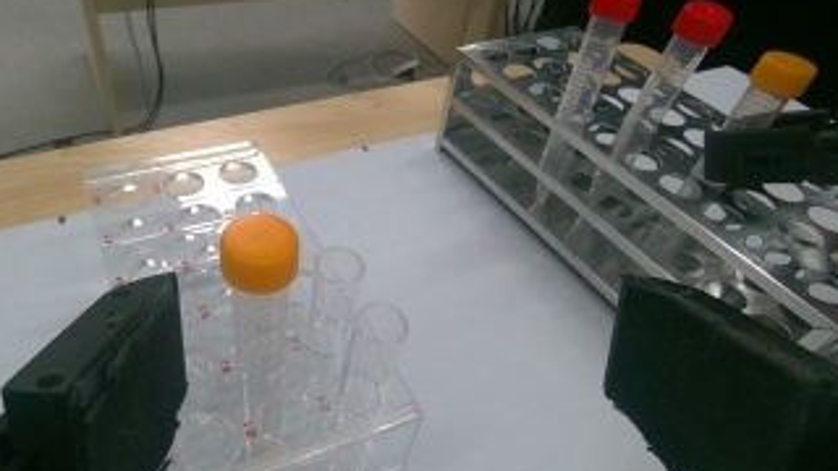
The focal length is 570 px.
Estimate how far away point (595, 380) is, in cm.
27.8
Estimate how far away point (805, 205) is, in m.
0.26
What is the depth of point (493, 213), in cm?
35.9
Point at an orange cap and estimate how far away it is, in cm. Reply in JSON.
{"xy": [257, 236], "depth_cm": 14.9}
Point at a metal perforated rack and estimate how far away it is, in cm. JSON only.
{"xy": [771, 244], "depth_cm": 24.1}
